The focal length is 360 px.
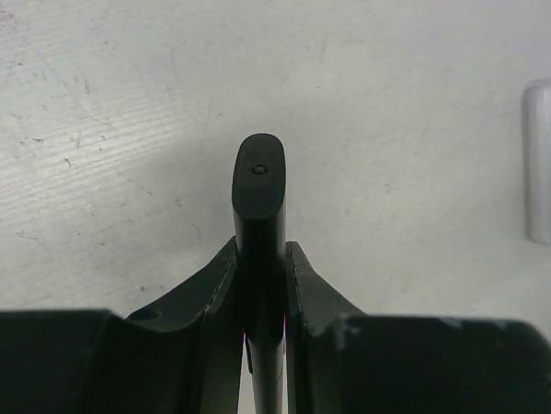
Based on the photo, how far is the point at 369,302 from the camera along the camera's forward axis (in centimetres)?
27.2

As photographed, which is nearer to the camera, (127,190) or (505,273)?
(127,190)

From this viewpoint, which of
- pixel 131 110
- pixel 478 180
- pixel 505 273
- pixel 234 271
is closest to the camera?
pixel 234 271

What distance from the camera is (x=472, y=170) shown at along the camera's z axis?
28.6cm

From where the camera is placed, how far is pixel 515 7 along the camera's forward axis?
28.0cm

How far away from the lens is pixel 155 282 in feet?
0.737

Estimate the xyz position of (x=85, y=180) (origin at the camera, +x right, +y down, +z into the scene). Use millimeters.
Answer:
(-109, -15, 207)

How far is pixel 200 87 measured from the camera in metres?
0.219

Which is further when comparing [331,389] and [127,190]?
[127,190]

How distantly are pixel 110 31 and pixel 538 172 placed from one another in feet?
1.077

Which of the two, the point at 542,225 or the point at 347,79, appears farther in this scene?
the point at 542,225

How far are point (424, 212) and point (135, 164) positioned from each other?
0.209 m

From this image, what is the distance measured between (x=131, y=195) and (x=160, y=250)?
0.038m

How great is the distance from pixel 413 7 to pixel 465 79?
0.068m

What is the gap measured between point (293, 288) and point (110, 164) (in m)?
0.161

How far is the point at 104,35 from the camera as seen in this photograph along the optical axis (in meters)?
0.201

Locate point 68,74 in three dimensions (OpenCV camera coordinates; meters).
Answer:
(-0.114, -0.073, 0.198)

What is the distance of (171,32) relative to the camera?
21.1cm

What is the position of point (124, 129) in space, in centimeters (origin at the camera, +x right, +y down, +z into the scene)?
(-8.8, -4.5, 21.0)

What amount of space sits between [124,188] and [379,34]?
19.8cm

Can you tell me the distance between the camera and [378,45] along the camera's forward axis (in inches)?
9.85

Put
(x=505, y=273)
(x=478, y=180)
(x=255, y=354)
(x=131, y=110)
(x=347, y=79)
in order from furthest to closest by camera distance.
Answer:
(x=505, y=273) → (x=478, y=180) → (x=347, y=79) → (x=131, y=110) → (x=255, y=354)

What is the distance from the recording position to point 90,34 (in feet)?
0.653
